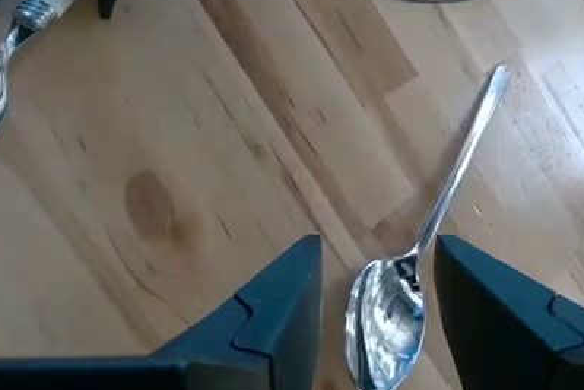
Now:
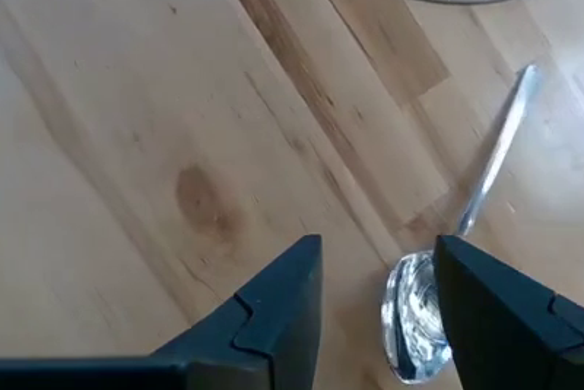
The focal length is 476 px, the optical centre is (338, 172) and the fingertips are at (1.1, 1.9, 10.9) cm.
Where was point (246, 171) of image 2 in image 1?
[201, 177]
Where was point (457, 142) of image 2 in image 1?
[424, 143]
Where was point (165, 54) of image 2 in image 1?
[117, 55]
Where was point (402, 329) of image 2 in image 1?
[364, 344]
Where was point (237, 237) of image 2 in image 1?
[191, 244]
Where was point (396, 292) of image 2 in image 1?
[359, 304]
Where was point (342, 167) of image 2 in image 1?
[304, 171]
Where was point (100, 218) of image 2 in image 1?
[42, 228]
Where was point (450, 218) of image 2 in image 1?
[415, 222]
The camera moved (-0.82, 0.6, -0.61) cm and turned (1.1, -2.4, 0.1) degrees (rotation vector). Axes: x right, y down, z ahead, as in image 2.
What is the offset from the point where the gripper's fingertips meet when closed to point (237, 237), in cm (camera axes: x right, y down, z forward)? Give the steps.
Same point in image 1: (191, 244)
Lens distortion: small
With the camera's turn undone = (191, 244) rotated by (-1.1, 2.4, -0.1) degrees = (212, 253)
Parallax in x = 212 - 237 = -25 px
Pixels from centre = 212 - 338 = -126 px
Depth = (focal length * move right - pixels from centre * move ahead) / parallax = (476 * (-0.82) - (-126) * (-0.61)) / (-25) = (-390.32 - 76.86) / (-25) = -467.18 / (-25) = 18.7 cm
Right of the camera = (x - centre x) * depth / focal length = (237 - 338) * 18.7 / 476 = -4.0 cm
Down from the camera = (y - centre y) * depth / focal length = (237 - 172) * 18.7 / 476 = 2.6 cm
Offset = (right, down, depth) - fingertips = (-4.0, 2.6, 18.7) - (1.1, 1.9, 10.9) = (-5.1, 0.7, 7.8) cm
Between the fingers? no
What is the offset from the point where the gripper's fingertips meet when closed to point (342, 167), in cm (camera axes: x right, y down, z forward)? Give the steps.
Same point in image 1: (304, 171)
Lens distortion: small
With the camera's turn undone = (304, 171) rotated by (-1.1, 2.4, -0.1) degrees = (324, 180)
Parallax in x = 324 - 342 = -18 px
Pixels from centre = 324 - 338 = -14 px
Depth = (focal length * move right - pixels from centre * move ahead) / parallax = (476 * (-0.82) - (-14) * (-0.61)) / (-18) = (-390.32 - 8.54) / (-18) = -398.86 / (-18) = 22.2 cm
Right of the camera = (x - centre x) * depth / focal length = (342 - 338) * 22.2 / 476 = 0.2 cm
Down from the camera = (y - centre y) * depth / focal length = (167 - 172) * 22.2 / 476 = -0.2 cm
Offset = (right, down, depth) - fingertips = (0.2, -0.2, 22.2) - (1.1, 1.9, 10.9) = (-0.9, -2.1, 11.3) cm
Between the fingers? no
